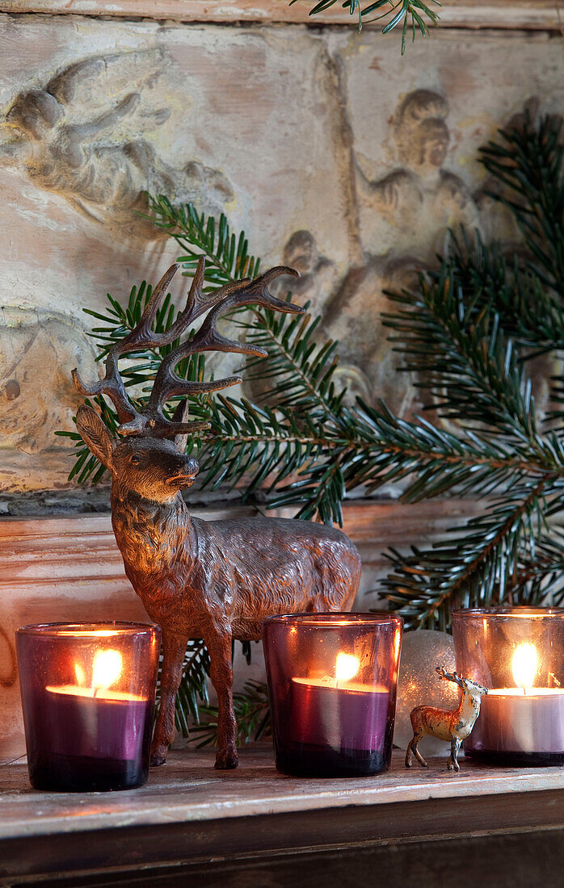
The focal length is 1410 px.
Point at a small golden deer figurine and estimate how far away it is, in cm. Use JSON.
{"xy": [446, 720], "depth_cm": 59.2}
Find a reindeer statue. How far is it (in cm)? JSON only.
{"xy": [190, 547], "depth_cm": 60.2}
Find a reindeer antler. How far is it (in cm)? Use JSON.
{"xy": [184, 349], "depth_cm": 61.4}
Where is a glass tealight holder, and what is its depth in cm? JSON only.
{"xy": [87, 702], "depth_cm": 55.1}
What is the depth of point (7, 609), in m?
0.65
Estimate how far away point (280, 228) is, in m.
0.73
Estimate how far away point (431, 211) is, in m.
0.77
